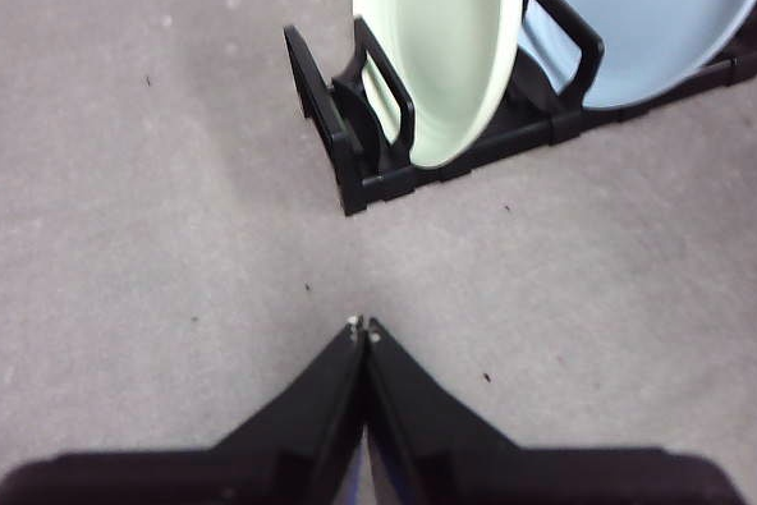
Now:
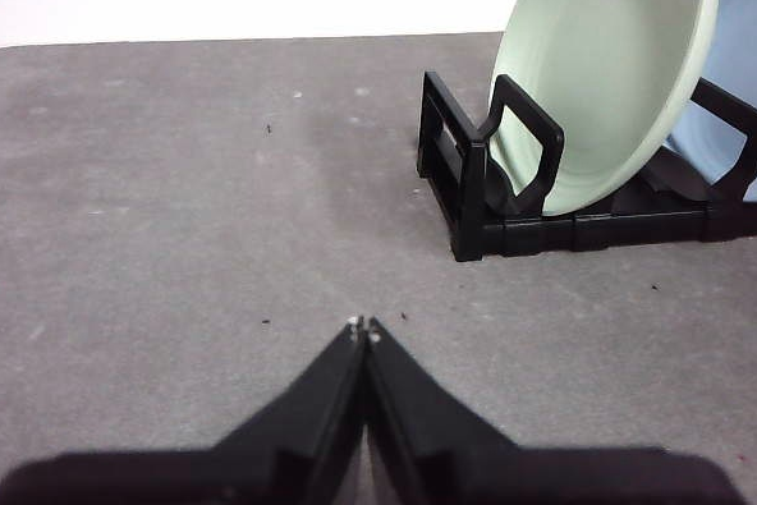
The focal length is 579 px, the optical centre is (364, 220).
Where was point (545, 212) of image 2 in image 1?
[413, 162]
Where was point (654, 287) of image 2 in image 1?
[507, 207]
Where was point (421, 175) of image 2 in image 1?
[305, 116]
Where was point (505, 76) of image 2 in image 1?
[361, 20]
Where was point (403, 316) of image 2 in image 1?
[306, 287]
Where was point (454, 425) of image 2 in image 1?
on the gripper
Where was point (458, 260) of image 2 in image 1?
[347, 214]
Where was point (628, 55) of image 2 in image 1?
[461, 9]
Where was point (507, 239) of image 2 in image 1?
[384, 188]
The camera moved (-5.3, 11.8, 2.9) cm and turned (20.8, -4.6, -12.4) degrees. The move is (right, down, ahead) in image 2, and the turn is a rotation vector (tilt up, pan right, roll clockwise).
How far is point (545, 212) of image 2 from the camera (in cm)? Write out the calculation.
Same point in image 1: (413, 162)
Lens distortion: small
With the camera's turn undone = (413, 162) rotated by (-20.8, 4.6, 12.4) degrees = (451, 393)
Disparity in y = 393 - 212 = 181 px
Pixels from centre = 393 - 220 = 173 px
Depth = (focal length * move down - pixels from centre * move ahead) / disparity = (579 * 11.8 - 173 * 2.9) / 181 = (6832.2 - 501.7) / 181 = 6330.5 / 181 = 35.0 cm
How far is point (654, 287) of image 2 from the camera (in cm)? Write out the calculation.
Same point in image 1: (507, 207)
Lens distortion: small
With the camera's turn undone = (507, 207) rotated by (-20.8, 4.6, 12.4) degrees = (545, 467)
Disparity in y = 467 - 287 = 180 px
Pixels from centre = 467 - 220 = 247 px
Depth = (focal length * move down - pixels from centre * move ahead) / disparity = (579 * 11.8 - 247 * 2.9) / 180 = (6832.2 - 716.3) / 180 = 6115.9 / 180 = 34.0 cm
